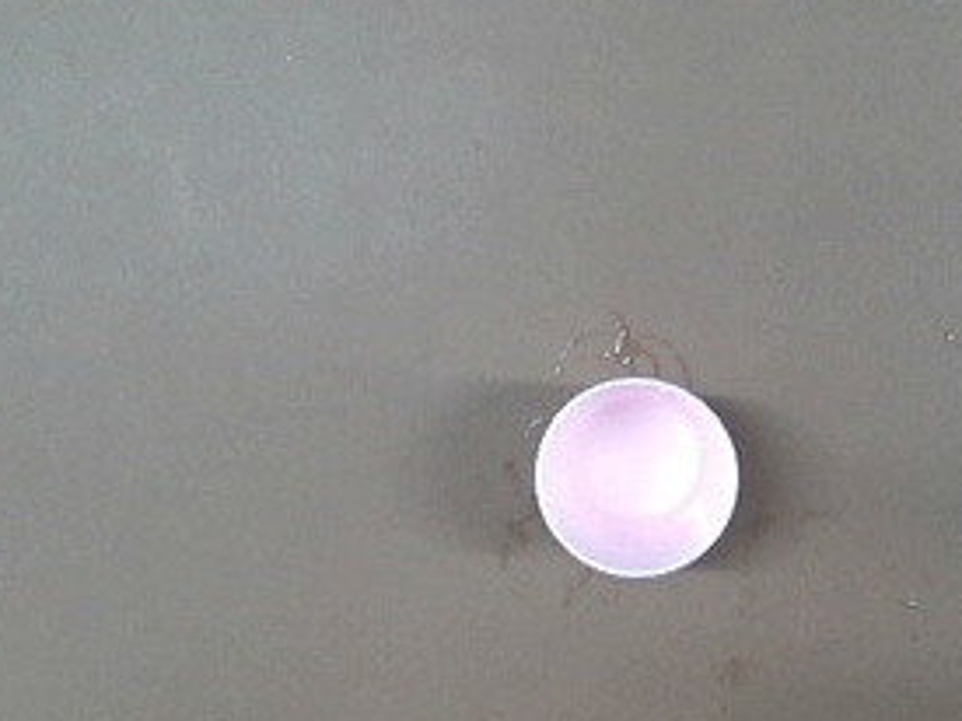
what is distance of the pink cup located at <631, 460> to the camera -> 0.59 m
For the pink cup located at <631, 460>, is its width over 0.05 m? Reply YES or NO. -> YES
